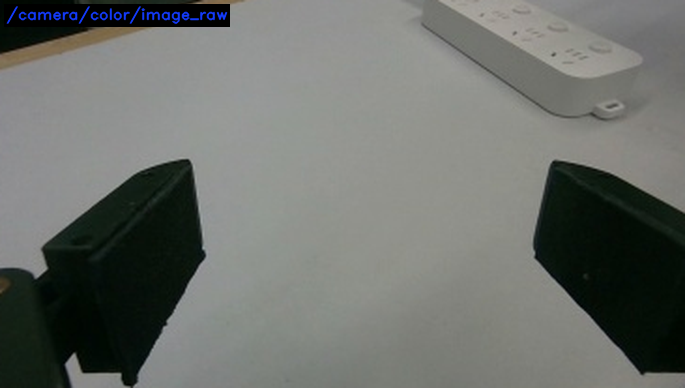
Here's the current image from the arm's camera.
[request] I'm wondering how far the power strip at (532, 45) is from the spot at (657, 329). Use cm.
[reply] 28.7cm
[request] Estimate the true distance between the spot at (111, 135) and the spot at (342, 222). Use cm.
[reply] 19.4cm
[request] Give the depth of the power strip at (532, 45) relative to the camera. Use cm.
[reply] 30.8cm
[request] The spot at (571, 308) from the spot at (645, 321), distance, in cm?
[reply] 12.4cm
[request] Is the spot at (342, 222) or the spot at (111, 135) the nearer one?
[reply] the spot at (342, 222)
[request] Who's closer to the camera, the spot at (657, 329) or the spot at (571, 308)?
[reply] the spot at (657, 329)
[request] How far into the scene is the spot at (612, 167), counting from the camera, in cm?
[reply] 25.3cm
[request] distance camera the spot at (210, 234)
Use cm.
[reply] 22.4cm
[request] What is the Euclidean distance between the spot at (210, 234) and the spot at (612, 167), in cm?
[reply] 24.6cm
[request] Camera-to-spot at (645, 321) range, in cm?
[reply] 7.3cm
